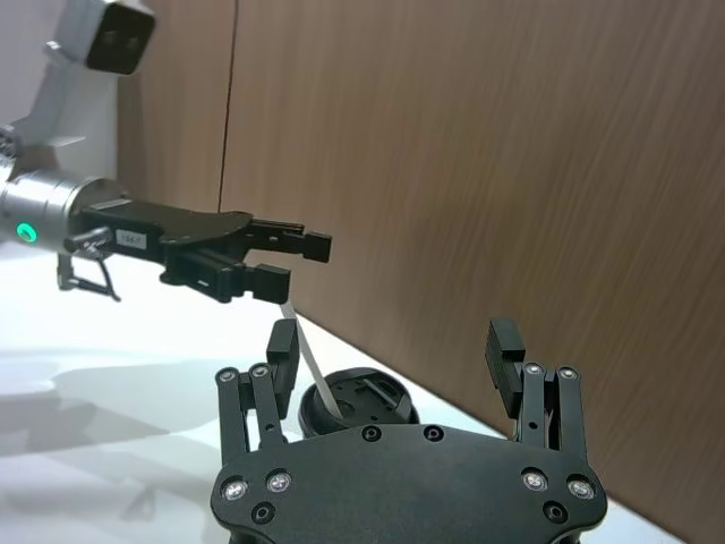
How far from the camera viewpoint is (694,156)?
1.126 feet

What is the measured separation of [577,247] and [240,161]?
536mm

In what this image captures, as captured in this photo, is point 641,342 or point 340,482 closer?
point 340,482

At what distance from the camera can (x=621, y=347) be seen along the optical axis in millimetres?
395

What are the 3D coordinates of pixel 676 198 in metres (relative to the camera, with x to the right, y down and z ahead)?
(0.251, -0.058, 0.354)

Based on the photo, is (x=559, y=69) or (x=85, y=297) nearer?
(x=559, y=69)

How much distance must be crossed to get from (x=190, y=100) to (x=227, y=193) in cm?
25.7

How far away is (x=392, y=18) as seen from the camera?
50.6 centimetres

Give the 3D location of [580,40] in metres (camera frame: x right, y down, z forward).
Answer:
(0.187, -0.200, 0.381)

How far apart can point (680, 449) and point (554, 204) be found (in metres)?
0.238

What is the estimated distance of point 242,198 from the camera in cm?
73.5

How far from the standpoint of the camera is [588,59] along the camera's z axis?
37.9cm

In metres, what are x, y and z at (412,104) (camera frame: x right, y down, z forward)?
(0.055, -0.188, 0.501)

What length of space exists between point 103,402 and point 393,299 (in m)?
0.328

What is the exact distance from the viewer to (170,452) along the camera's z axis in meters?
0.395

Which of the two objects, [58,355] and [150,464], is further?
[58,355]

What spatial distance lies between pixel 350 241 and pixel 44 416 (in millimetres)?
367

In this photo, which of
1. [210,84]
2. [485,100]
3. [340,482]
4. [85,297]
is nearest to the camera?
[340,482]

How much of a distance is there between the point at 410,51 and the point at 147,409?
0.473 metres

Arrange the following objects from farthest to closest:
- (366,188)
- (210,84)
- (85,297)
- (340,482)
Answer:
1. (210,84)
2. (85,297)
3. (366,188)
4. (340,482)

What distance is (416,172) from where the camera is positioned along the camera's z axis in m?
0.500

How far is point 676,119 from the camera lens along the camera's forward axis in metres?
0.347

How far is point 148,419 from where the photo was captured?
43.2cm
